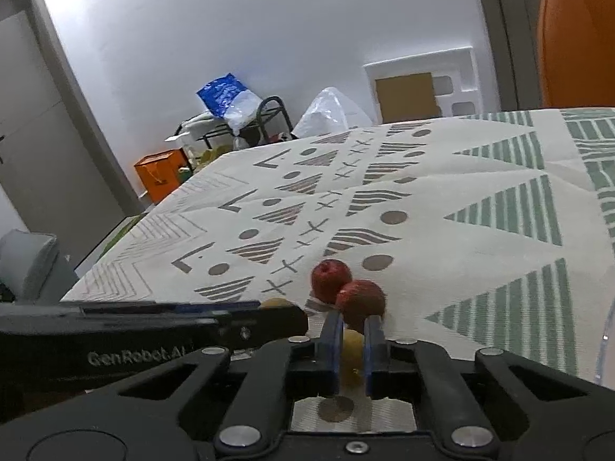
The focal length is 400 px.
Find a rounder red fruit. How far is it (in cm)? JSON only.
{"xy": [329, 275], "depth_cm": 22.0}
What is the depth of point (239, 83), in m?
1.867
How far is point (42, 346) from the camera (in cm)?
8.7
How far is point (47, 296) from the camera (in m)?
1.163
